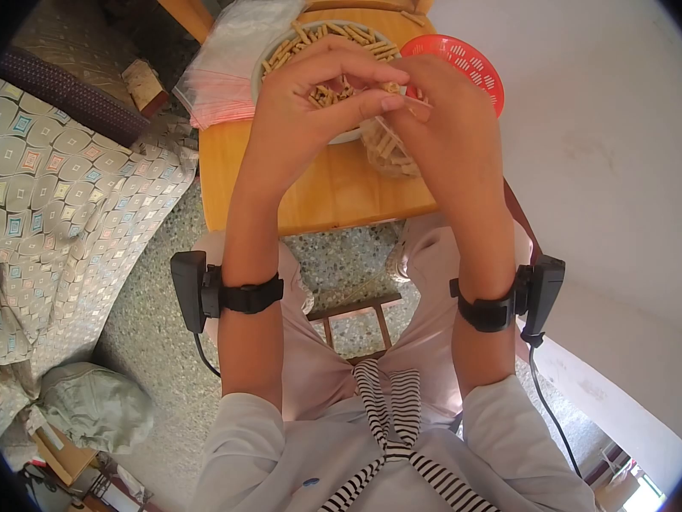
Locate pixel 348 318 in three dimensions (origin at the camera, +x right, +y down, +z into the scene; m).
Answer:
(0.024, 0.202, 0.832)

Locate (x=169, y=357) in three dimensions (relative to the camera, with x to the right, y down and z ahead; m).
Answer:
(-0.738, 0.433, 0.886)

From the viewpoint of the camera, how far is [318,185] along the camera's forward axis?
0.346 meters

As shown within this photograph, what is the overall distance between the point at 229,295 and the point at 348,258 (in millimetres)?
613

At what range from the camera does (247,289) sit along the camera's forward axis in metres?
0.207

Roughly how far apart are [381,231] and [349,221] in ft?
1.485

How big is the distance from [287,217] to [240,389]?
22.8 centimetres

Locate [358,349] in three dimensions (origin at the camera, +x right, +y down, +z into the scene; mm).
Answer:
(59, 317, 853)

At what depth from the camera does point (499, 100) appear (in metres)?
0.282

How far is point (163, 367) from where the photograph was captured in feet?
2.953

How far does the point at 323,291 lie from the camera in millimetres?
820

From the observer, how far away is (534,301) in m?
0.177

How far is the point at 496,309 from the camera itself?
185 millimetres

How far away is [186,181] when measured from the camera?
0.665 m

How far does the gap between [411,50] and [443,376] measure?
18.50 inches

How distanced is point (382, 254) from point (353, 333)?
27.9cm

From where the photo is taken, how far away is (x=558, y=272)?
16.2 cm
